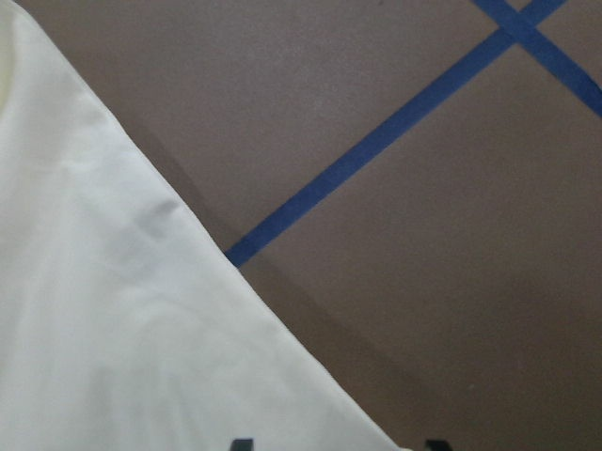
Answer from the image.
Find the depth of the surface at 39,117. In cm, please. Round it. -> Approx. 22cm.
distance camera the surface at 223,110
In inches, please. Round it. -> Approx. 8in.
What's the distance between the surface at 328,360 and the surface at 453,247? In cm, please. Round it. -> Approx. 7cm.
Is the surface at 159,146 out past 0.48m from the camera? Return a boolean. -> False
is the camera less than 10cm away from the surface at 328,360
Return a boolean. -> False
